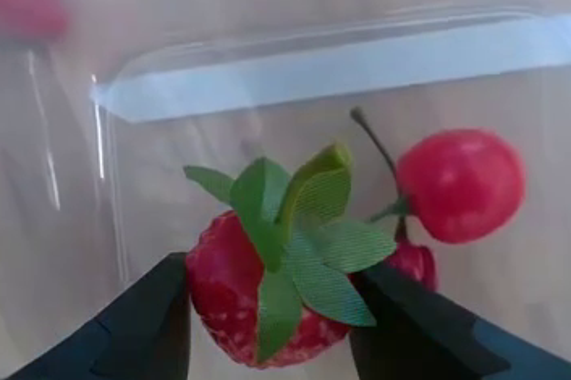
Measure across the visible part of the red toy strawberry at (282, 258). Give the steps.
Actual size ≈ 3.8 cm
Opposite edges: (188, 273), (393, 242)
Size in pixels = sqrt((393 - 188)^2 + (273 - 242)^2) = 207 px
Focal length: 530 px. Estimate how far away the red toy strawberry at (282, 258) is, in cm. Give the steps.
Depth = focal length * actual size / size in pixels = 530 * 3.8 / 207 = 9.7 cm
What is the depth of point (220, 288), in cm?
9.4
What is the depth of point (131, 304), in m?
0.080
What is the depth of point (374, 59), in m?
0.127
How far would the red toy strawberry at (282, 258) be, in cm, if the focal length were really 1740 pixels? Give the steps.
Depth = focal length * actual size / size in pixels = 1740 * 3.8 / 207 = 31.9 cm
